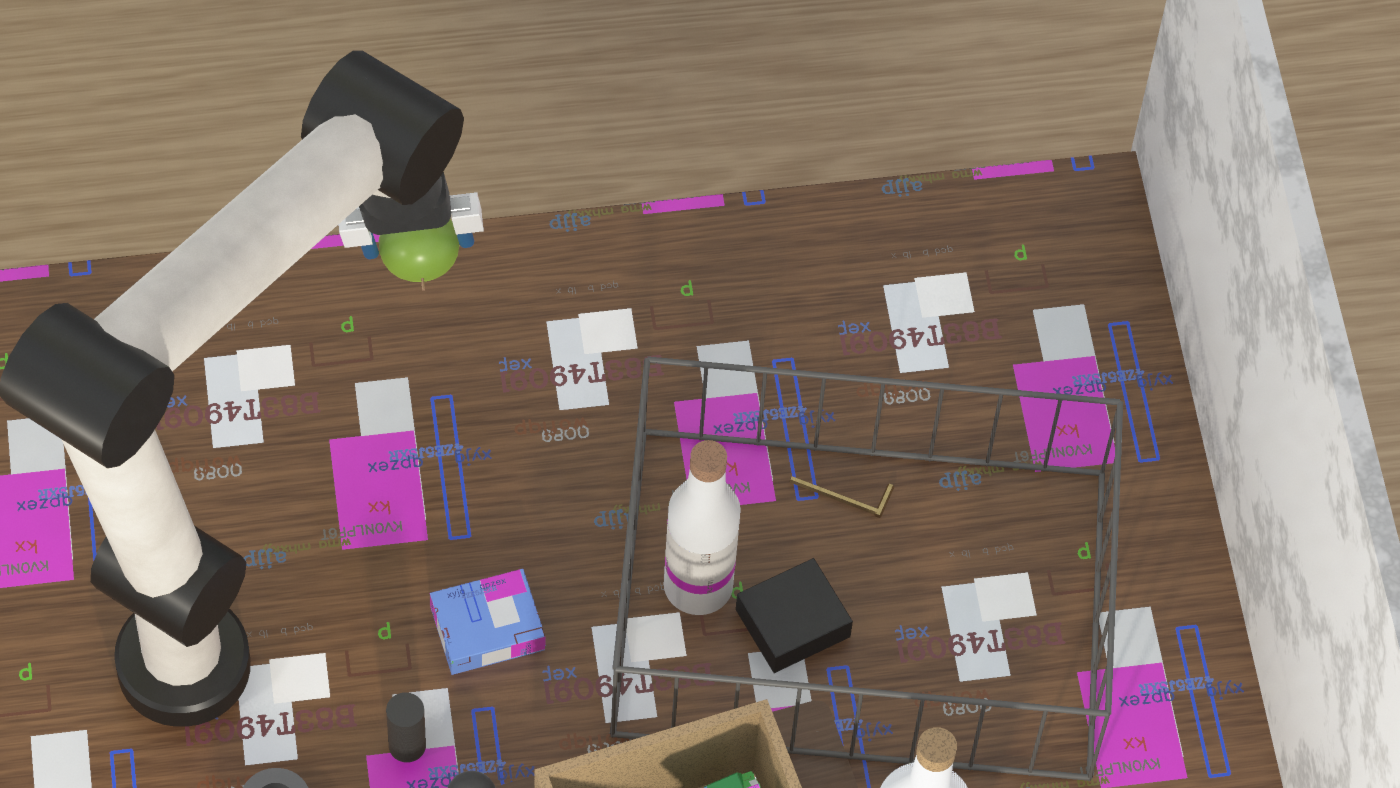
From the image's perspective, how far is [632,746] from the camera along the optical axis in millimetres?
3390

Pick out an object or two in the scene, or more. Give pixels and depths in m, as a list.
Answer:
- hex key (848,500): 3.637 m
- box (487,621): 3.543 m

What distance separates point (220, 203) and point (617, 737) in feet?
4.379

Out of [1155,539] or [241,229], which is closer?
[241,229]

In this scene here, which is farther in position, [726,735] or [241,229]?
[726,735]

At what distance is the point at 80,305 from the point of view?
12.175 feet

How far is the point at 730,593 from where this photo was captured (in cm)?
358.8

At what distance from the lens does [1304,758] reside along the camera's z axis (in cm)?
343.9

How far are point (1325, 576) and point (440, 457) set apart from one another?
805 mm

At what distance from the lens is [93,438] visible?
9.804ft

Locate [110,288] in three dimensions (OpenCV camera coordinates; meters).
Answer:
(-0.525, -0.094, 3.721)

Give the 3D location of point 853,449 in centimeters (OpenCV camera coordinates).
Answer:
(13.4, 4.9, 366.2)

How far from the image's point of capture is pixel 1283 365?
11.039ft

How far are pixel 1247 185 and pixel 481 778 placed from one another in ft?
2.616

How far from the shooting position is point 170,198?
466.8 cm

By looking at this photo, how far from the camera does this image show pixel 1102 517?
362.7 cm

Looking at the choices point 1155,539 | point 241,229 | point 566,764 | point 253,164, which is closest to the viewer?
point 241,229

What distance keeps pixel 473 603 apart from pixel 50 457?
0.401 metres
